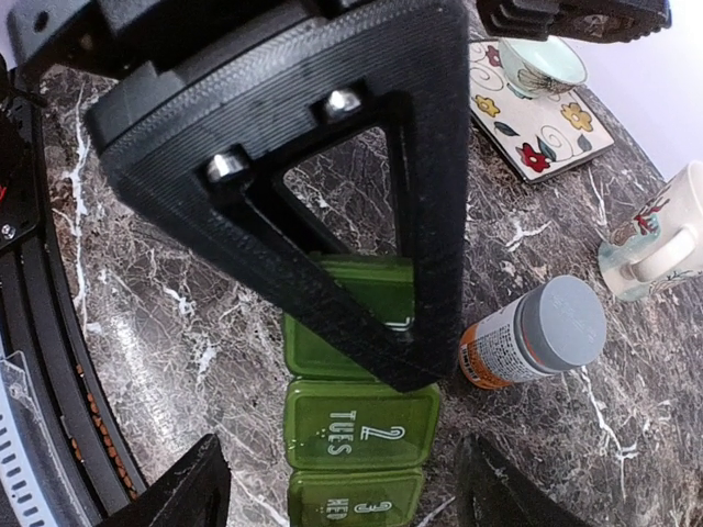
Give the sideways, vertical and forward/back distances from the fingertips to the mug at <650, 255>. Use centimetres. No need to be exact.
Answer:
23 cm right, 0 cm up, 13 cm forward
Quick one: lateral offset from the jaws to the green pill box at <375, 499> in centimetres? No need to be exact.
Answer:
1 cm right
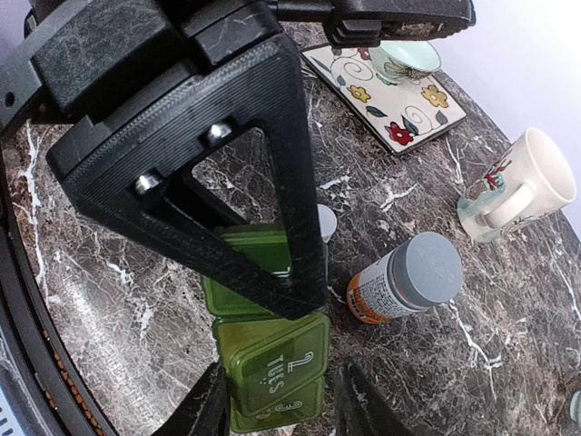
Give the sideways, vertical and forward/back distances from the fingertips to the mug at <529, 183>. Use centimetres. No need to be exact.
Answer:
24 cm right, 2 cm up, 16 cm forward
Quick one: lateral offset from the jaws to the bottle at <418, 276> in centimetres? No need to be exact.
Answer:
9 cm right
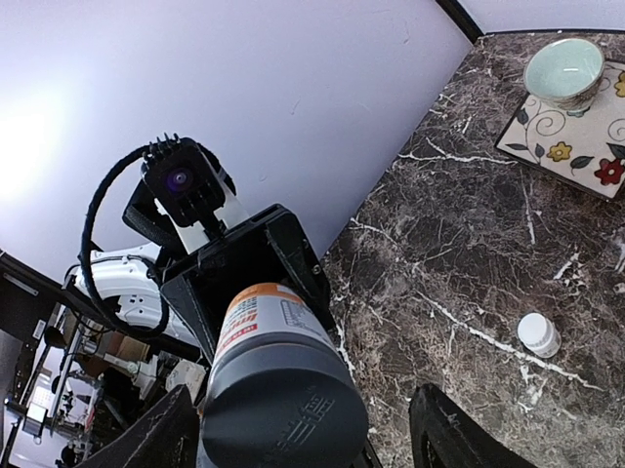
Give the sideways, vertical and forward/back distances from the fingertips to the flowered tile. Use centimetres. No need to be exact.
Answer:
34 cm right, 5 cm up, 25 cm forward
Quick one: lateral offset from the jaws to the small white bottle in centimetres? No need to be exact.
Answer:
20 cm right
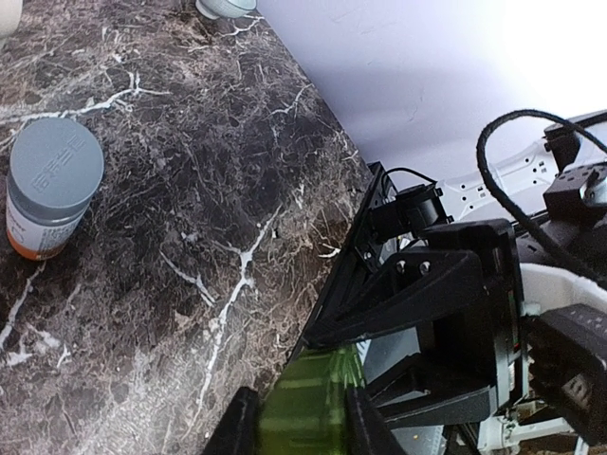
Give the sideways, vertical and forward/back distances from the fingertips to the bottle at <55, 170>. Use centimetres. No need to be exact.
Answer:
12 cm left, 6 cm up, 6 cm forward
